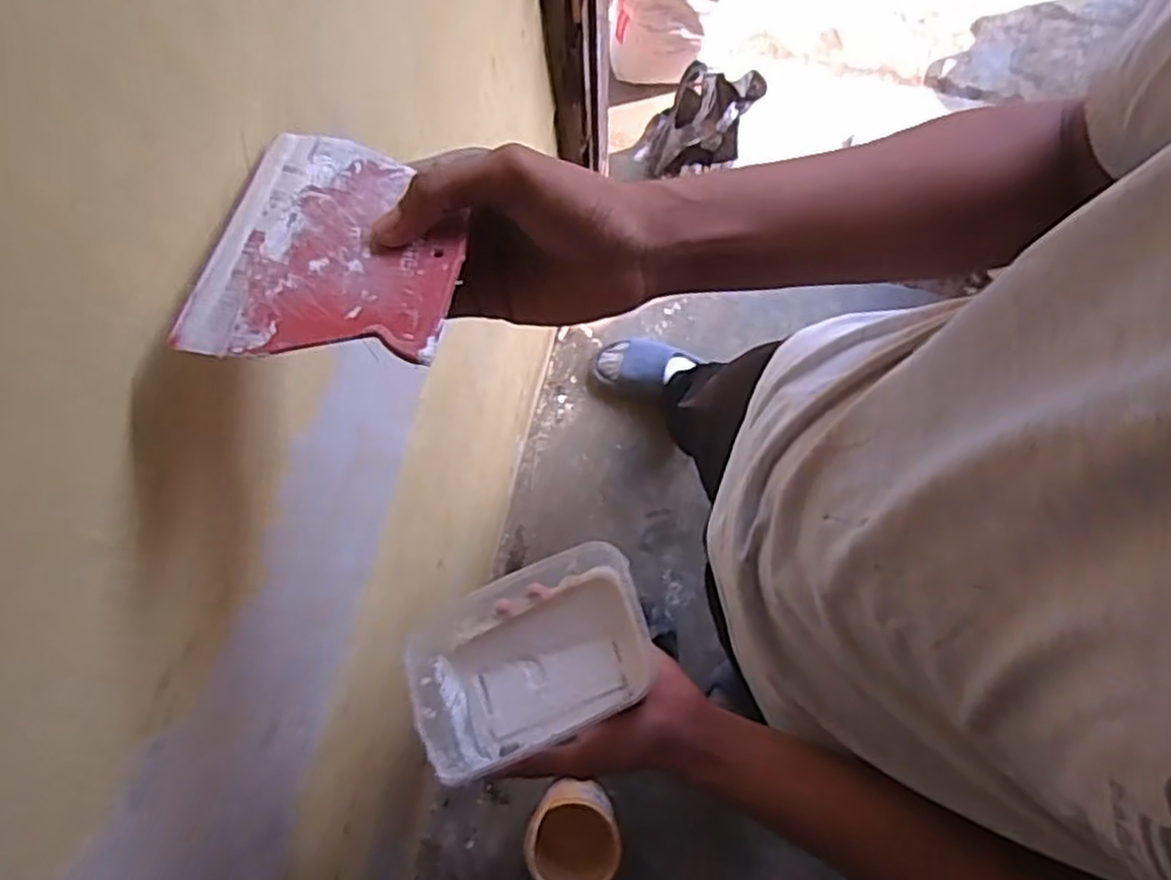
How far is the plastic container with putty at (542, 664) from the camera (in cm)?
52.8
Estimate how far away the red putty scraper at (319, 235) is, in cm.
31.3
